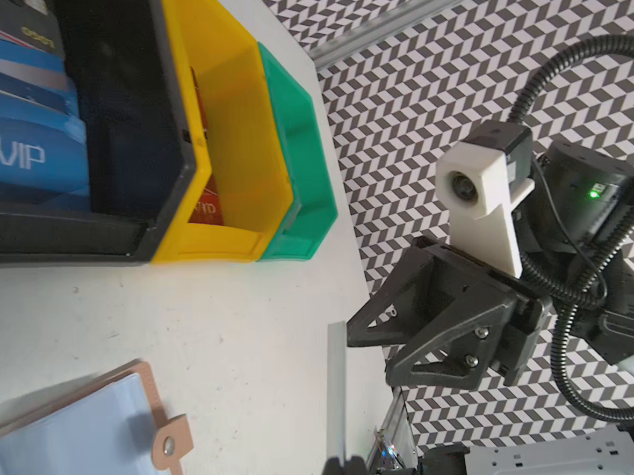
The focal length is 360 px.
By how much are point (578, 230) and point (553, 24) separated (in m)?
0.691

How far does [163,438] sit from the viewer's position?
0.726ft

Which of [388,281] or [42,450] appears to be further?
[388,281]

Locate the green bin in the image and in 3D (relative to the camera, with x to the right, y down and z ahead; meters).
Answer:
[299,140], at (-0.020, -0.110, 0.453)

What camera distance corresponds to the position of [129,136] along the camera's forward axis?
0.735 feet

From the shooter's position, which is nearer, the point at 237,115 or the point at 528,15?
the point at 237,115

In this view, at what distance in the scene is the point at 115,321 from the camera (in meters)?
0.229

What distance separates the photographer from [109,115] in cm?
23.0

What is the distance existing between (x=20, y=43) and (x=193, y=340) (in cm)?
20.3

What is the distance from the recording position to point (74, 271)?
21.4 centimetres

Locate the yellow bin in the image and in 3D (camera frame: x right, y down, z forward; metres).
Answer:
(226, 102), at (-0.083, -0.117, 0.344)

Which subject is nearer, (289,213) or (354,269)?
(289,213)

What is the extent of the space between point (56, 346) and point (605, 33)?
95.8 centimetres

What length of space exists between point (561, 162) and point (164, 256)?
271 mm

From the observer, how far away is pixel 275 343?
399mm

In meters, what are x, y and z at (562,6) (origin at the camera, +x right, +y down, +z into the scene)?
(0.486, -0.428, 0.733)

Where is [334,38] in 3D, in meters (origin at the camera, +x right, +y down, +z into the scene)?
(0.044, -0.431, 0.864)

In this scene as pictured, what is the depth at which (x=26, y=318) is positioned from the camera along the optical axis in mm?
183

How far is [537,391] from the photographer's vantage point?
0.763 metres
